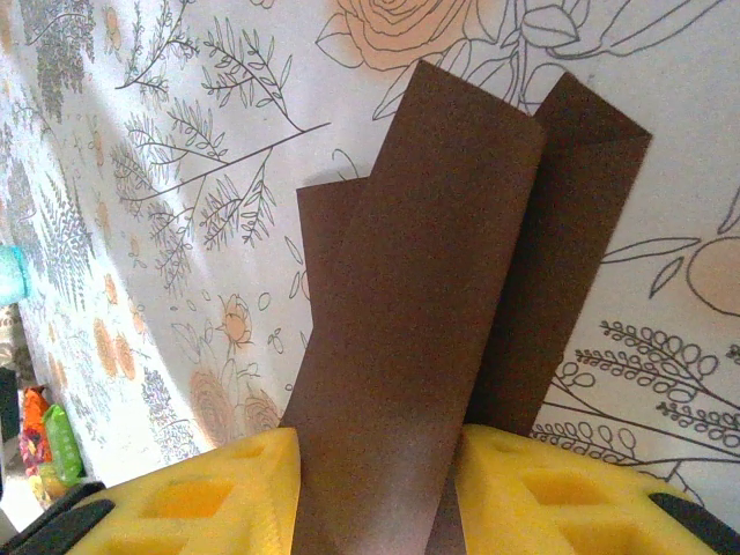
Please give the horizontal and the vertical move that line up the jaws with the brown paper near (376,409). left by 0.0 inches / up by 0.6 inches
